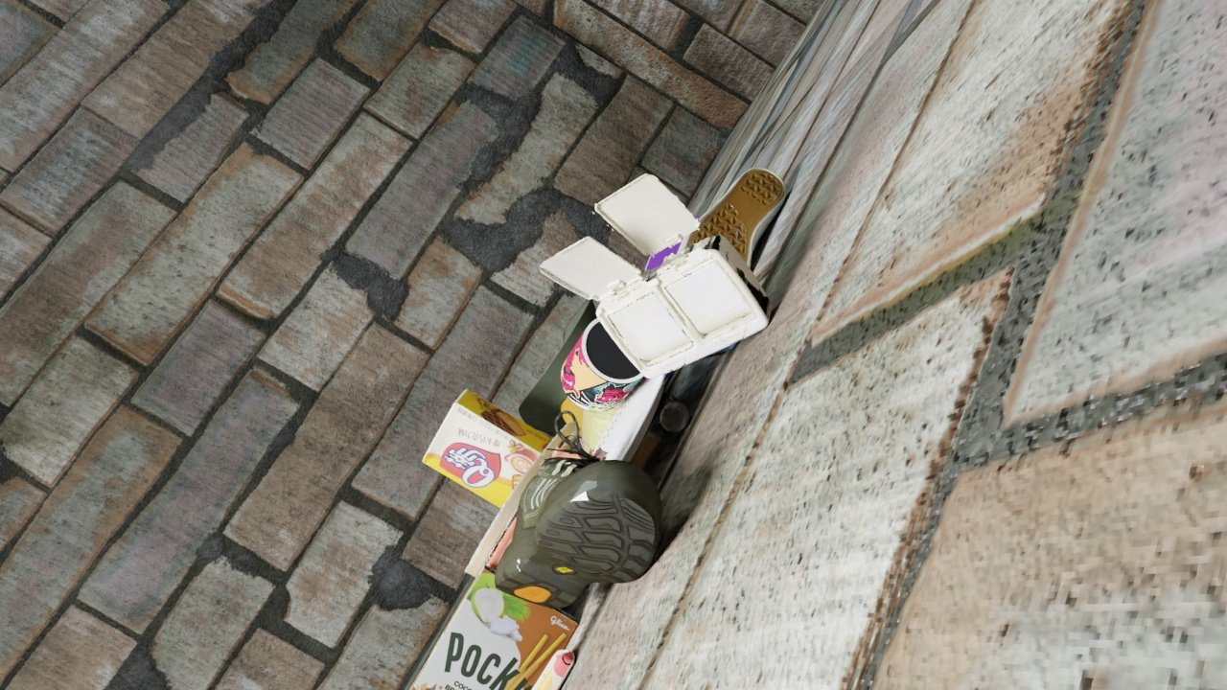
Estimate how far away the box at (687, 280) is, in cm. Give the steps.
Edge pixels: (542, 274), (755, 276)
True size parallel to the image plane ~ 19.0 cm
Apparent size = sqrt((755 - 542)**2 + (276 - 274)**2) = 213 px
Focal length ~ 880 px
Distance from the camera = focal length * true size / apparent size = 880 * 19.0 / 213 = 78.5 cm
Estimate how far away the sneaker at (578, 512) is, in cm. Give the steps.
Edge pixels: (614, 459), (558, 609)
True size parallel to the image plane ~ 13.5 cm
Apparent size = sqrt((614 - 558)**2 + (609 - 459)**2) = 160 px
Distance from the camera = focal length * true size / apparent size = 880 * 13.5 / 160 = 74.2 cm
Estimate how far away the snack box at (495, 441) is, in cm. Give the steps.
Edge pixels: (440, 423), (525, 473)
True size parallel to the image plane ~ 14.0 cm
Apparent size = sqrt((525 - 440)**2 + (473 - 423)**2) = 99 px
Distance from the camera = focal length * true size / apparent size = 880 * 14.0 / 99 = 124.4 cm
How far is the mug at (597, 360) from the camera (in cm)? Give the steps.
Edge pixels: (575, 342), (622, 401)
True size parallel to the image plane ~ 8.6 cm
Apparent size = sqrt((622 - 575)**2 + (401 - 342)**2) = 75 px
Distance from the camera = focal length * true size / apparent size = 880 * 8.6 / 75 = 100.9 cm
